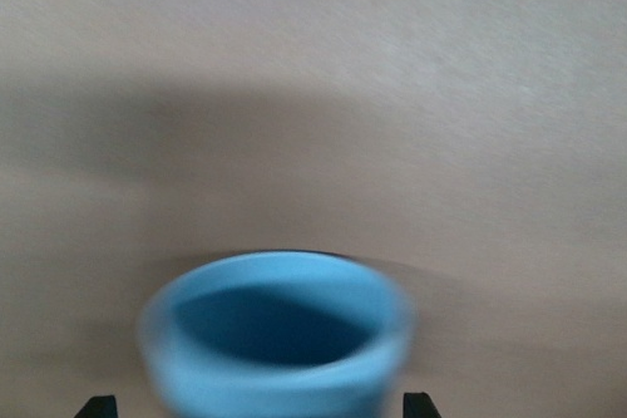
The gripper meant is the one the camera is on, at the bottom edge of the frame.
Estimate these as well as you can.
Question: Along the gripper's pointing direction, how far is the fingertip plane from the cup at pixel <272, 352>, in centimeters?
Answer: That'd be 1.9 centimetres.

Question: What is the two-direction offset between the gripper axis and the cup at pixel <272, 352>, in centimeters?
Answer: Just 0.3 centimetres to the right and 1.2 centimetres up.

